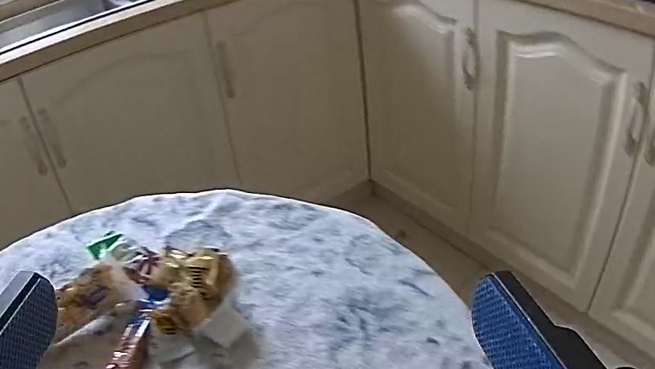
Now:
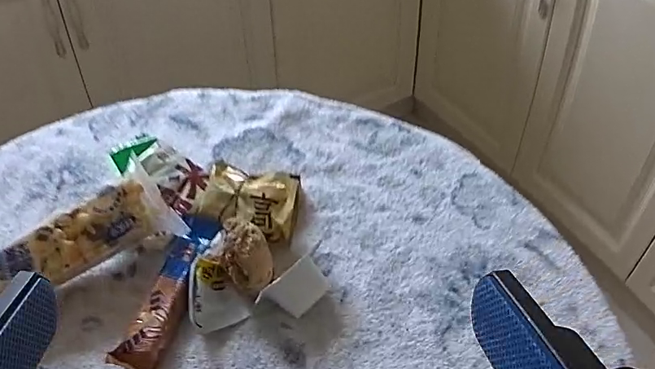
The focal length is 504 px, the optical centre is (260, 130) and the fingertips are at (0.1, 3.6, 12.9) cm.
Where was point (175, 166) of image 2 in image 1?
[136, 253]
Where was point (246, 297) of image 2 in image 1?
[189, 337]
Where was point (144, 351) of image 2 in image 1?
out of view
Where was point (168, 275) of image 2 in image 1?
[133, 327]
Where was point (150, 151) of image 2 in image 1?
[117, 243]
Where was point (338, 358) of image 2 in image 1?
out of view
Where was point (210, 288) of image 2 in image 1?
[163, 333]
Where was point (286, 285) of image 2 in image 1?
[215, 326]
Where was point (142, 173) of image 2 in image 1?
[111, 259]
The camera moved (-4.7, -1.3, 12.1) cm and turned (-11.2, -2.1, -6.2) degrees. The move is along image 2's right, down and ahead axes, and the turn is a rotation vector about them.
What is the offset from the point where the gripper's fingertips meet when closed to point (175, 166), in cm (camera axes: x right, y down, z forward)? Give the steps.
In image 1: (136, 253)
Lens distortion: too large to triangulate
Depth ≈ 34.6 cm
Right of the camera = (x - centre x) × depth / focal length = (175 - 260) × 34.6 / 504 = -5.8 cm
Down from the camera = (y - centre y) × depth / focal length = (166 - 130) × 34.6 / 504 = 2.5 cm
Offset = (right, down, depth) - fingertips = (-5.8, 2.5, 34.6) - (0.1, 3.6, 12.9) = (-5.9, -1.1, 21.7) cm
Is that point where the fingertips would close? no
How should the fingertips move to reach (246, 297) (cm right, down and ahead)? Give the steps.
In image 1: (189, 337)
Lens distortion: too large to triangulate
Depth ≈ 27.9 cm
Right of the camera ≈ -0.8 cm
Down from the camera ≈ 9.6 cm
Offset = (right, down, depth) - fingertips = (-0.8, 9.6, 27.9) - (0.1, 3.6, 12.9) = (-0.9, 6.0, 15.0) cm
Is that point where the fingertips would close? no
